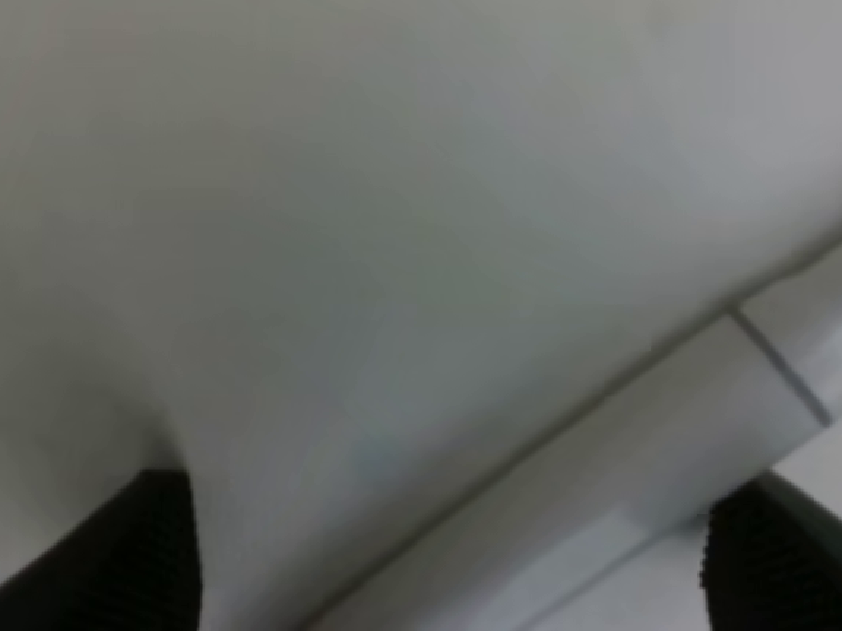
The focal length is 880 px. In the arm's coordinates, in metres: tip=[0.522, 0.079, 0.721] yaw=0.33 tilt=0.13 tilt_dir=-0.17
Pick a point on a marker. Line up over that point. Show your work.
Marker: at (636, 478)
Where the gripper would land: (446, 490)
Error right in the image ≈ 0.028 m
Error up in the image ≈ 0.000 m
Image right, in the arm's axes = (cos(yaw), sin(yaw)) = (cos(0.33), sin(0.33)) = (0.946, 0.324)
Image up, in the arm's axes = (-sin(yaw), cos(yaw)) = (-0.324, 0.946)
Move = error right × image right + error up × image up = 0.028 × (0.946, 0.324) + 0.000 × (-0.324, 0.946) = (0.026, 0.009) m
New position = tip + move = (0.522, 0.079) + (0.026, 0.009) = (0.548, 0.088) m
Distance to move = √(0.026² + 0.009²) = 0.028 m
Lined up before the move (within 0.02 m)? 0.028 ≥ 0.02, so no
